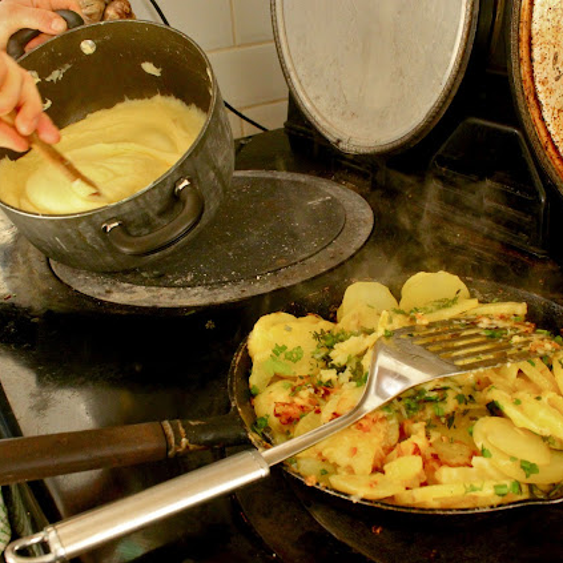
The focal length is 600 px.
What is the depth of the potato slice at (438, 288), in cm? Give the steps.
Endpoints: (398, 305), (468, 288)
True size ≈ 9.9 cm
Size in pixels = √((468 - 398)² + (305 - 288)²) = 72 px
Depth = focal length · true size / size in pixels = 600 · 9.9 / 72 = 82.5 cm
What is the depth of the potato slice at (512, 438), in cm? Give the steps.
Endpoints: (472, 427), (551, 451)
True size ≈ 8.2 cm
Size in pixels = √((551 - 472)² + (451 - 427)²) = 83 px
Depth = focal length · true size / size in pixels = 600 · 8.2 / 83 = 59.3 cm
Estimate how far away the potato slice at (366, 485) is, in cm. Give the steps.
Endpoints: (331, 486), (404, 486)
True size ≈ 6.9 cm
Size in pixels = 404 - 331 = 73 px
Depth = focal length · true size / size in pixels = 600 · 6.9 / 73 = 56.7 cm
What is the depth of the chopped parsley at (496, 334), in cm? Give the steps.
Endpoints: (482, 333), (507, 334)
True size ≈ 2.9 cm
Size in pixels = √((507 - 482)² + (334 - 333)²) = 25 px
Depth = focal length · true size / size in pixels = 600 · 2.9 / 25 = 69.6 cm
